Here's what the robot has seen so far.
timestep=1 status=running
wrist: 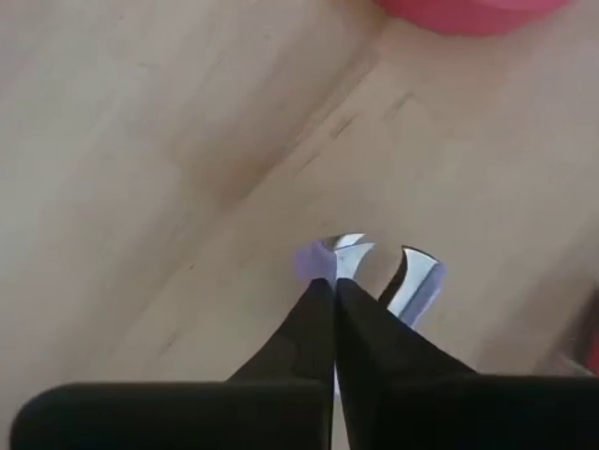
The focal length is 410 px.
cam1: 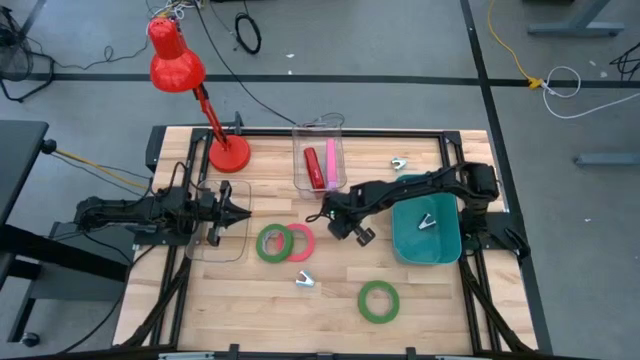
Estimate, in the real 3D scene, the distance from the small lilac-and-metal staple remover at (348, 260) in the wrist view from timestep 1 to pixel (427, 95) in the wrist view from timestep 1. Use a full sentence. The small lilac-and-metal staple remover at (348, 260) in the wrist view from timestep 1 and pixel (427, 95) in the wrist view from timestep 1 sit about 6.4 cm from each other.
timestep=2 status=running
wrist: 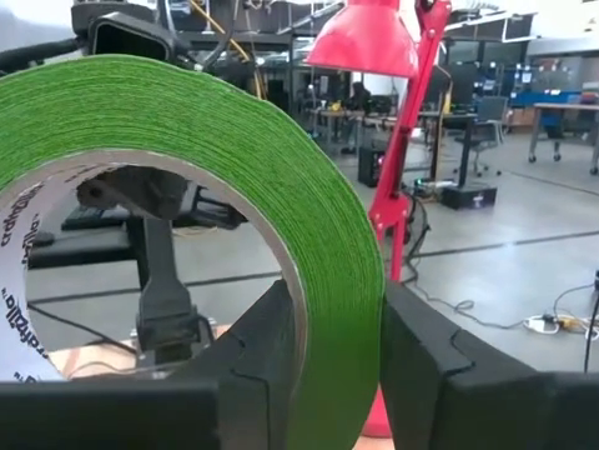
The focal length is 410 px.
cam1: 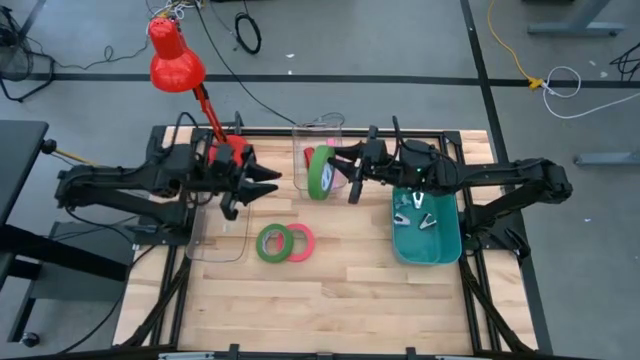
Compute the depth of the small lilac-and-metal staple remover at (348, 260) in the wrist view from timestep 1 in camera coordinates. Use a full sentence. Relative to the camera, the small lilac-and-metal staple remover at (348, 260) in the wrist view from timestep 1 sits at a depth of 13.5 cm.
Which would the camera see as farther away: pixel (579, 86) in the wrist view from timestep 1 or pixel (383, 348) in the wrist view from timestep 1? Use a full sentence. In terms of distance to the camera, between pixel (579, 86) in the wrist view from timestep 1 and pixel (383, 348) in the wrist view from timestep 1 the larger belongs to pixel (579, 86) in the wrist view from timestep 1.
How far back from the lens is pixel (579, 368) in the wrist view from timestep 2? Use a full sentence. Relative to the camera, pixel (579, 368) in the wrist view from timestep 2 sits at a depth of 202.2 cm.
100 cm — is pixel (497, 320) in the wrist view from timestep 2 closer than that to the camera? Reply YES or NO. NO
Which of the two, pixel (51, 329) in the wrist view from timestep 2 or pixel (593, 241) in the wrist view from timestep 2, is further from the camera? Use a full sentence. For pixel (51, 329) in the wrist view from timestep 2 versus pixel (593, 241) in the wrist view from timestep 2, the deeper object is pixel (593, 241) in the wrist view from timestep 2.
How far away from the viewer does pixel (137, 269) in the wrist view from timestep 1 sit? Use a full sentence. Measured from the camera, pixel (137, 269) in the wrist view from timestep 1 is 13.1 cm away.
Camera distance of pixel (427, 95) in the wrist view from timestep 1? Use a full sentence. In camera coordinates, pixel (427, 95) in the wrist view from timestep 1 has a depth of 14.3 cm.
